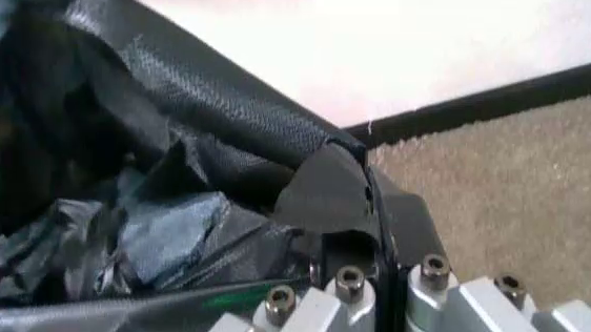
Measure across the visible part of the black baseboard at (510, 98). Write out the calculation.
True span ≈ 4.4 cm
Endpoints: (507, 86), (514, 112)
Span in pixels = √((514 − 507)² + (112 − 86)²) = 27 px
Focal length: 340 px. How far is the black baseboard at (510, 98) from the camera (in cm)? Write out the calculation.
Distance = focal length × true span / span in pixels = 340 × 4.4 / 27 = 55.4 cm
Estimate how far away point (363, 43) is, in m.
0.49
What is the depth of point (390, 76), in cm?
53.4
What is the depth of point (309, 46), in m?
0.49
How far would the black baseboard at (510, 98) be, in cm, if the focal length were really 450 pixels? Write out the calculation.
Distance = focal length × true span / span in pixels = 450 × 4.4 / 27 = 73.3 cm
